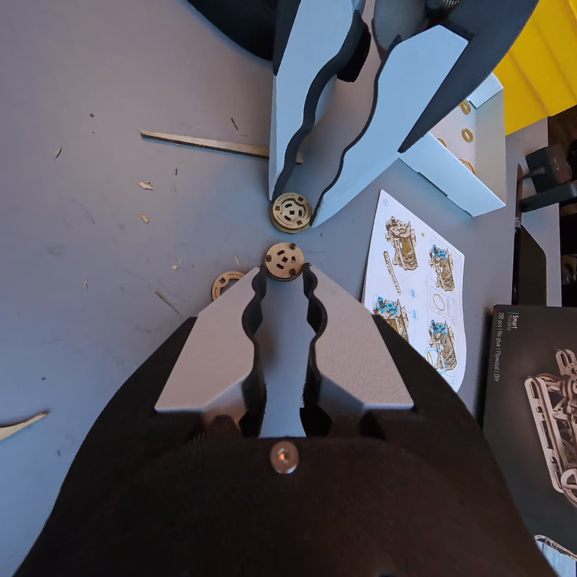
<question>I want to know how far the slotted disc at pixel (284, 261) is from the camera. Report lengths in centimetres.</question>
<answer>15.4</answer>
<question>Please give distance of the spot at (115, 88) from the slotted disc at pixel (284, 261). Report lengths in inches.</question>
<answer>5.1</answer>
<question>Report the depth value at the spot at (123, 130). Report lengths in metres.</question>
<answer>0.129</answer>
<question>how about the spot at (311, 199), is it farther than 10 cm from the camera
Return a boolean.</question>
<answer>true</answer>
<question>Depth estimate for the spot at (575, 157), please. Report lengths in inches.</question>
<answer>70.1</answer>
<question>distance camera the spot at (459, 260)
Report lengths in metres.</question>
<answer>0.273</answer>
